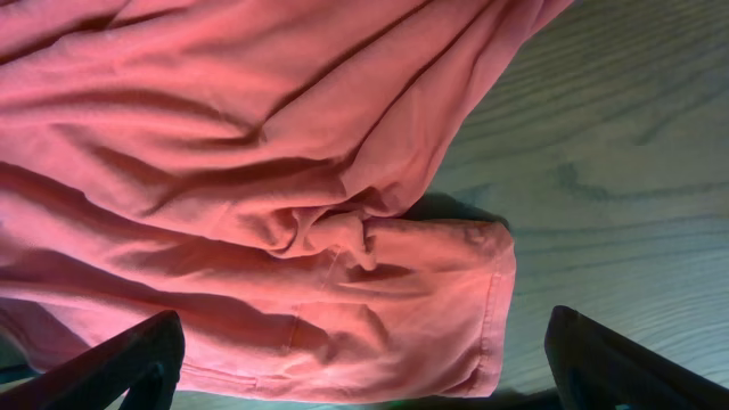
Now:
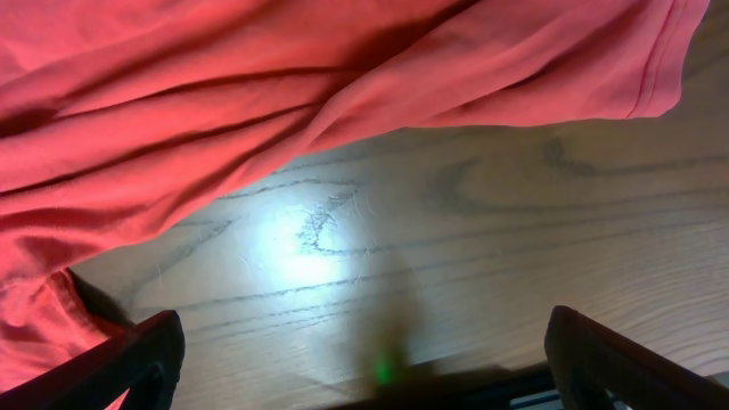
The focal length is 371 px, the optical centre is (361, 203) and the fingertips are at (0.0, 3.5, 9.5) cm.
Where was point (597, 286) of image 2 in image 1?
[615, 309]
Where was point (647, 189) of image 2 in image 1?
[662, 214]
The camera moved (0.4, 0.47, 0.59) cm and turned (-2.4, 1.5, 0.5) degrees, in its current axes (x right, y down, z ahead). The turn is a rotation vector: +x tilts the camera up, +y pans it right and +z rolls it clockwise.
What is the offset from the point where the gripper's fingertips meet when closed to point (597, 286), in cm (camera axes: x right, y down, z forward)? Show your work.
Same point in image 1: (615, 309)
Lens distortion: small
With the camera's turn undone = (615, 309) rotated by (2.4, -1.5, -0.5) degrees = (599, 289)
Shift in y = 289 - 286 = 3 px, too small to triangulate
Depth by eye ≈ 28.7 cm
Right of the camera ≈ 18.5 cm
Down from the camera ≈ 6.5 cm
Offset = (right, down, depth) - fingertips = (18.5, 6.5, 28.7) - (0.0, 3.5, 9.5) = (18.5, 3.0, 19.2) cm
Between the fingers? no
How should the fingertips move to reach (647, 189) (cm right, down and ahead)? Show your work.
Same point in image 1: (662, 214)
Lens distortion: small
With the camera's turn undone = (662, 214) rotated by (2.4, -1.5, -0.5) degrees = (646, 196)
Shift in y = 196 - 189 = 7 px, too small to triangulate
Depth by eye ≈ 25.6 cm
Right of the camera ≈ 20.0 cm
Down from the camera ≈ -1.0 cm
Offset = (right, down, depth) - fingertips = (20.0, -1.0, 25.6) - (0.0, 3.5, 9.5) = (20.0, -4.5, 16.1) cm
Between the fingers? no
